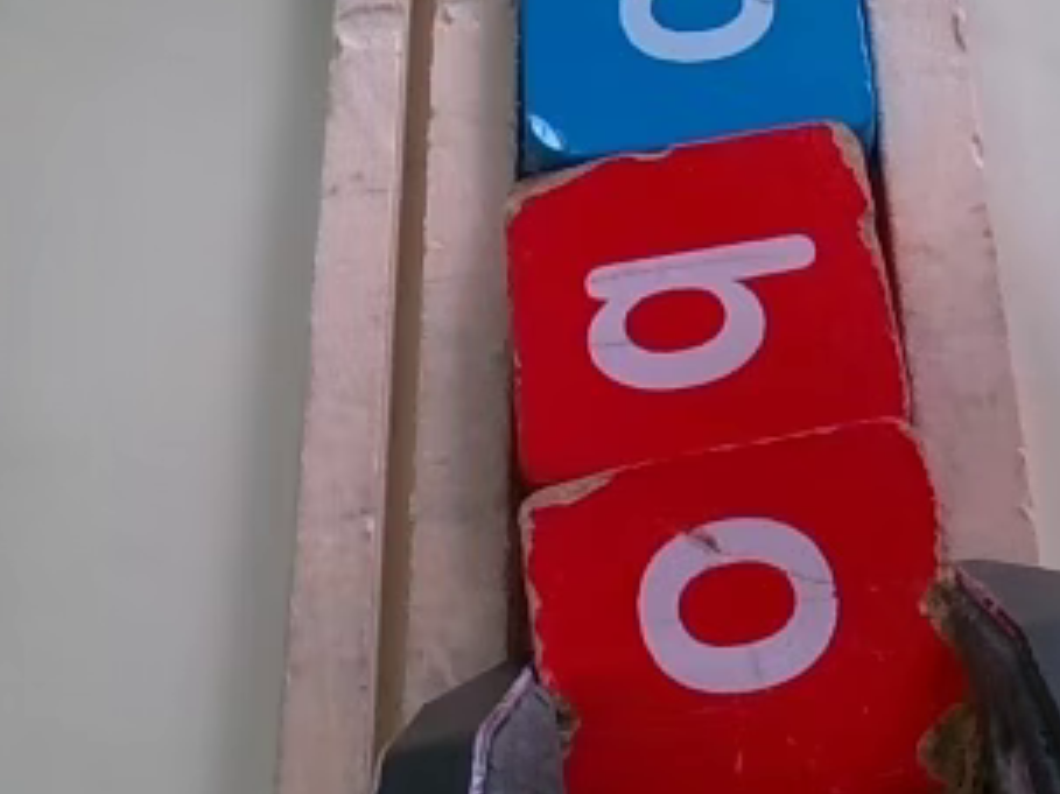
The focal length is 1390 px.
Would the red block near (697,292) have a bigger row number than the blue block near (690,12) in an image array where row 0 is the top? -> yes
Which way, left or right, is the wrong direction to pan the camera to centre the blue block near (690,12)? -> left
